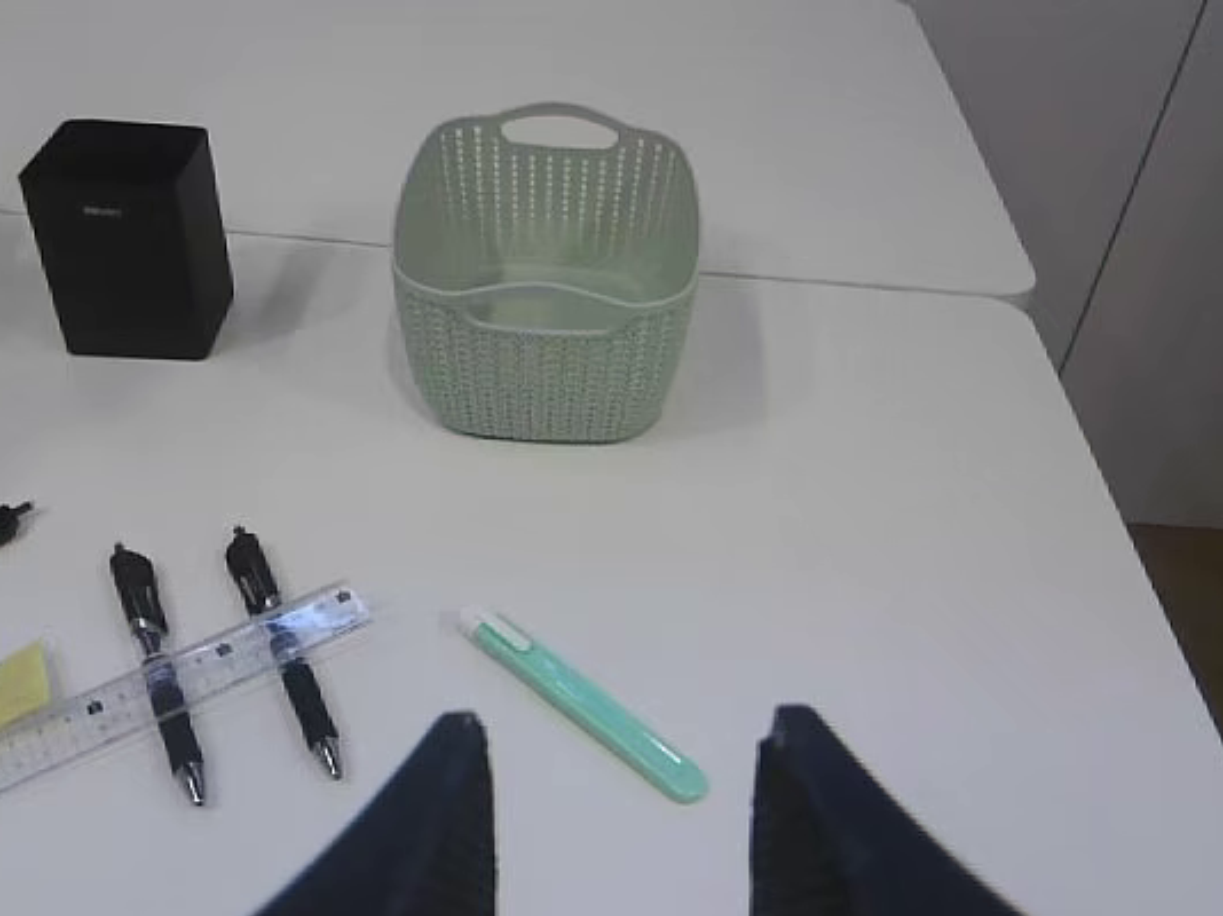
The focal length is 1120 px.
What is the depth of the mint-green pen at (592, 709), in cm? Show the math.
Physical size ~ 12.7 cm
Endpoints: (466, 610), (701, 795)
Apparent size = sqrt((701 - 466)**2 + (795 - 610)**2) = 299 px
Depth = focal length * physical size / apparent size = 1120 * 12.7 / 299 = 47.6 cm
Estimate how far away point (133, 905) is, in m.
0.382
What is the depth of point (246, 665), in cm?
44.6
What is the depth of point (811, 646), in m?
0.490
